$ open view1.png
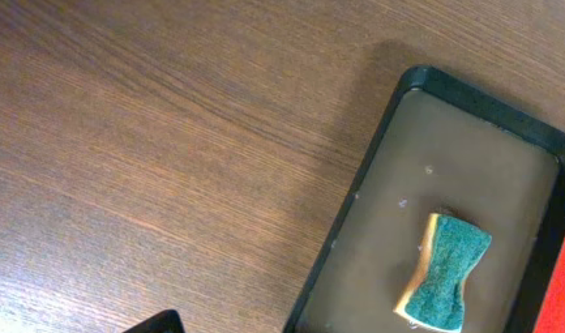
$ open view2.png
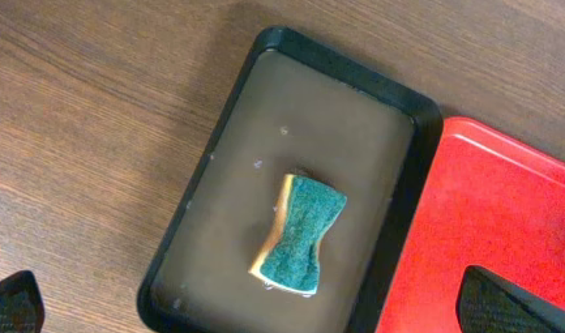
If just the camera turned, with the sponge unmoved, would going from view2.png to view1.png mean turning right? no
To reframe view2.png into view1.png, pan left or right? left
